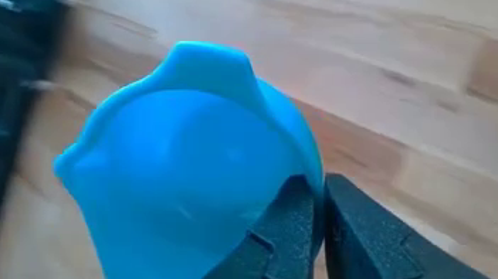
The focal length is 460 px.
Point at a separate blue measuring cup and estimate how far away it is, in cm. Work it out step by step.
Position in the image: (179, 162)
Opposite edges: (89, 229), (286, 97)
Size in pixels = √((286 - 89)² + (229 - 97)²) = 237 px
Actual size ≈ 6.1 cm
Depth = focal length · actual size / size in pixels = 460 · 6.1 / 237 = 11.8 cm
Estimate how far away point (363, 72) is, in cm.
33.4
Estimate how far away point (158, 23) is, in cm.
46.0
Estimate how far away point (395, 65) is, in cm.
32.2
